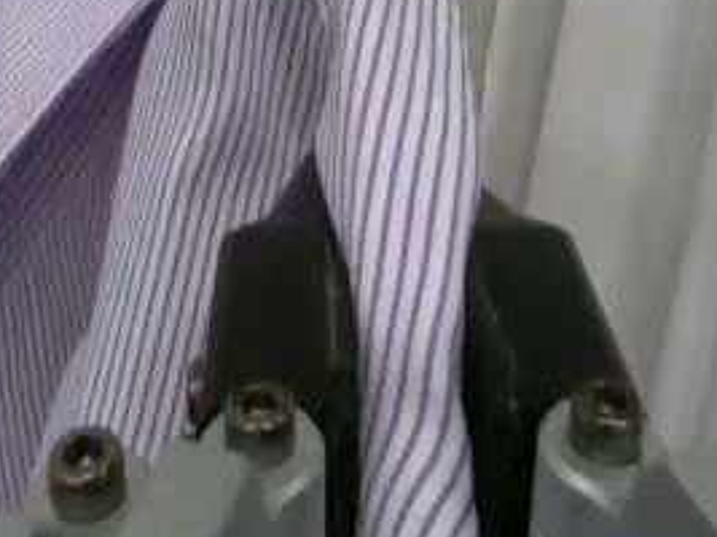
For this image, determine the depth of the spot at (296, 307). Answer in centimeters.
10.8 centimeters
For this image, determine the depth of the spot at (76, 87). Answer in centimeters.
16.1 centimeters
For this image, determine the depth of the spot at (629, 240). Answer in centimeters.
54.6 centimeters
